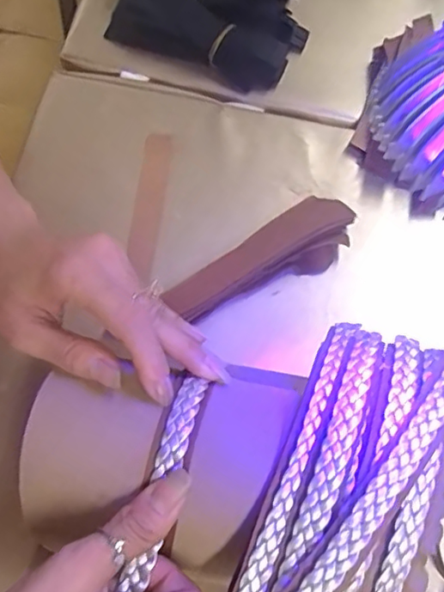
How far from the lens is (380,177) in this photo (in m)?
0.447

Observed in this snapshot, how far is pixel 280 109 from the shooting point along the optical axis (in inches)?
18.86

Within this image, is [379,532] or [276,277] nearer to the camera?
[379,532]

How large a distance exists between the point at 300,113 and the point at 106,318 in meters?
0.289

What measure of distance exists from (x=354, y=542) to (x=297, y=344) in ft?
0.587

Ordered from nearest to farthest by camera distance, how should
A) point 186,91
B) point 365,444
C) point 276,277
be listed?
point 365,444 → point 276,277 → point 186,91

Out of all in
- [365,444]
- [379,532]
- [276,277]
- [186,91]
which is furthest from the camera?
[186,91]

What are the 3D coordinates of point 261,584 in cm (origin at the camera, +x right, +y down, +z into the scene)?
(1.8, 12.8, 24.3)

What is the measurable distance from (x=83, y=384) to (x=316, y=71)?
0.351 m

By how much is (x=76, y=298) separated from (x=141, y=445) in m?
0.075

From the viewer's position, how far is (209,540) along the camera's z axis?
0.913ft

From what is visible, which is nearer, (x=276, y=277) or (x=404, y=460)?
(x=404, y=460)

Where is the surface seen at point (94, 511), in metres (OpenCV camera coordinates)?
(-0.061, 0.106, 0.275)

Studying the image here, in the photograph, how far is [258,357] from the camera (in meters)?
0.388

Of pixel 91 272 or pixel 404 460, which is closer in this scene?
pixel 404 460

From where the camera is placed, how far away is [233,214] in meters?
0.434

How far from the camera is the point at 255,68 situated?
47.4cm

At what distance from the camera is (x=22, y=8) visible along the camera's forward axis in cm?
149.9

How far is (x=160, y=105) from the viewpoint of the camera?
0.476 meters

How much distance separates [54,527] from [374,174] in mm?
336

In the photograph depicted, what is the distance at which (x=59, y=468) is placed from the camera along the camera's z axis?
0.880 ft

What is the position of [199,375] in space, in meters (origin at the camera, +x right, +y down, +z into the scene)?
(-0.011, 0.042, 0.293)

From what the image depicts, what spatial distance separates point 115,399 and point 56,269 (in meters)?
0.067
